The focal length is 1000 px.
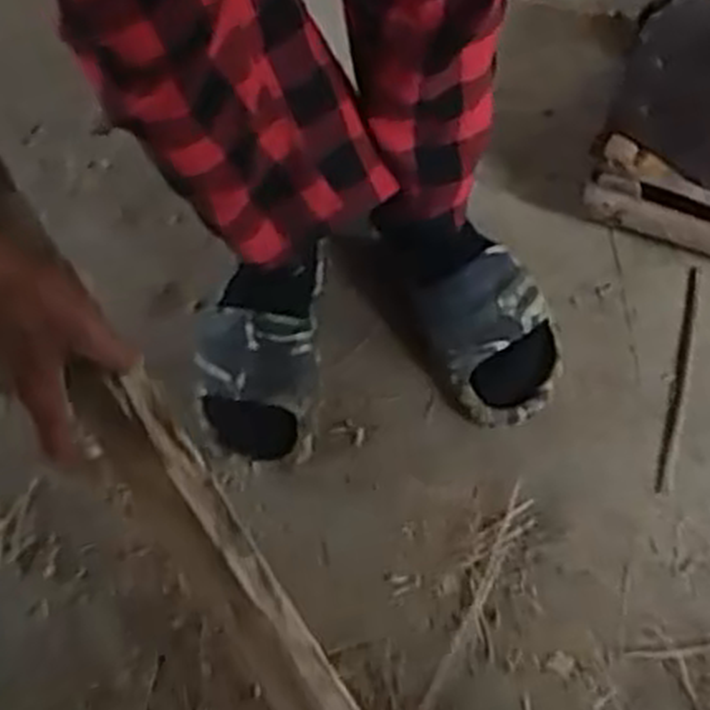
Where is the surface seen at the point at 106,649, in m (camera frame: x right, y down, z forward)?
(-0.224, 0.264, 0.905)

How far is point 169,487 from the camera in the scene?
66.5cm

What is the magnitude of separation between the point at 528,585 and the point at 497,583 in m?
0.028

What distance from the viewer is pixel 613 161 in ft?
3.258

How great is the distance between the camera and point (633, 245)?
3.470 ft

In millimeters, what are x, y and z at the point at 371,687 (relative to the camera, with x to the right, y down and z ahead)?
(14, 285, 874)

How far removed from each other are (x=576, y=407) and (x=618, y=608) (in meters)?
0.192

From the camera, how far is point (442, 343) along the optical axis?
964 mm

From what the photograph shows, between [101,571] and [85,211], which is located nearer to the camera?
[101,571]

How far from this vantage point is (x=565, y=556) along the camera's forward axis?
0.917m

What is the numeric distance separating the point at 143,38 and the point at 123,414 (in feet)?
0.805

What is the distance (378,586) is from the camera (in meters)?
0.928

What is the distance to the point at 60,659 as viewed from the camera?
0.900m

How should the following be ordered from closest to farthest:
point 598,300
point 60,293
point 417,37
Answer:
point 60,293 < point 417,37 < point 598,300

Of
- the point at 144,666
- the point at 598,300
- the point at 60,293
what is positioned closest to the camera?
the point at 60,293

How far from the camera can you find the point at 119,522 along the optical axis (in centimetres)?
95.5

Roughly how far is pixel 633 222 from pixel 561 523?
0.317m

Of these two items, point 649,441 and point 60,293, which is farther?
point 649,441

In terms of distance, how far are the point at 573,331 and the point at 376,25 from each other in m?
0.401

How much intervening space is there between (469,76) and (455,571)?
1.438ft

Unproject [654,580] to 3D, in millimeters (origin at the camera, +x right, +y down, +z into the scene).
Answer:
(265, 199, 903)

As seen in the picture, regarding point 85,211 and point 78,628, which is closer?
point 78,628

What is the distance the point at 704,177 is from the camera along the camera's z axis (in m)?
0.974
